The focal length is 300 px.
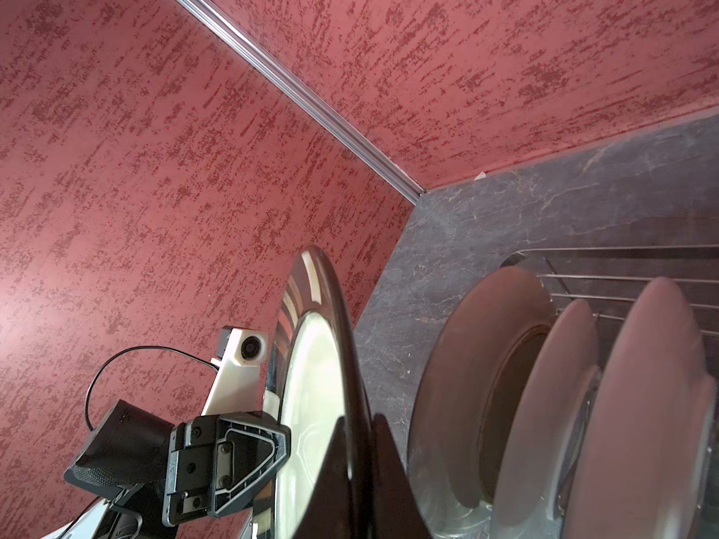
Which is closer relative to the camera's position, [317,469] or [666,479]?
[666,479]

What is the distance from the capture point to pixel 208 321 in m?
0.671

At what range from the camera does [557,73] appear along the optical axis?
0.401 m

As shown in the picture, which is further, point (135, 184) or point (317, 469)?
point (135, 184)

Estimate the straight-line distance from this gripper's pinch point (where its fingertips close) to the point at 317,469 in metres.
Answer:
0.112

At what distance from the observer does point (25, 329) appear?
0.547 meters

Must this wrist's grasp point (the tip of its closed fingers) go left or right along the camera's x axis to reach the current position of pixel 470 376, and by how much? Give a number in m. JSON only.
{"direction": "right", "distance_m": 0.072}

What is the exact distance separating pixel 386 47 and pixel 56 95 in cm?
60.7

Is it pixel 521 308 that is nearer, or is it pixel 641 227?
pixel 521 308

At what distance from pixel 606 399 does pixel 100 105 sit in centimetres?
82.3

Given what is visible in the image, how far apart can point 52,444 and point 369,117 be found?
2.902 ft

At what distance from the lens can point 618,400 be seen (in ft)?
0.387

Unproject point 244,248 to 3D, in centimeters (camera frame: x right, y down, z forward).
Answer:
(-26.4, -4.6, 69.4)

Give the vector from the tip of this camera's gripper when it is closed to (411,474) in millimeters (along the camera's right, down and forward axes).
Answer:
(34, 68, 92)

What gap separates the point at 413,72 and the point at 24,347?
32.86 inches

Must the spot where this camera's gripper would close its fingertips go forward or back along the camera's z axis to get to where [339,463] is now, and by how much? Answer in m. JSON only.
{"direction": "back", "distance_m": 0.021}

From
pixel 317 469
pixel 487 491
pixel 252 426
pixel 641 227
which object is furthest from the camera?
pixel 641 227

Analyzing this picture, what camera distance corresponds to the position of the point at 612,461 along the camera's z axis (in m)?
0.114

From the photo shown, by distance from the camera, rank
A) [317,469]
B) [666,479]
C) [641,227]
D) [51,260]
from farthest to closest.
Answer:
[51,260], [641,227], [317,469], [666,479]

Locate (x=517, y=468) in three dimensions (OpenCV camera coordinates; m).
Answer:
(0.083, 0.098, 0.162)

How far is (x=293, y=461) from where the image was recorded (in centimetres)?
21.4

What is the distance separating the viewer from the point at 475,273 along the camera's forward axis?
505 mm

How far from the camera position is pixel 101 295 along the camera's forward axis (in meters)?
0.590

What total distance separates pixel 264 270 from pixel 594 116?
66.0 centimetres

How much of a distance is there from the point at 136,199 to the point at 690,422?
2.561ft

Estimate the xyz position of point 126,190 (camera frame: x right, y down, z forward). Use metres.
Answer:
(-0.464, -0.148, 0.596)

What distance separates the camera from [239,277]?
0.693 m
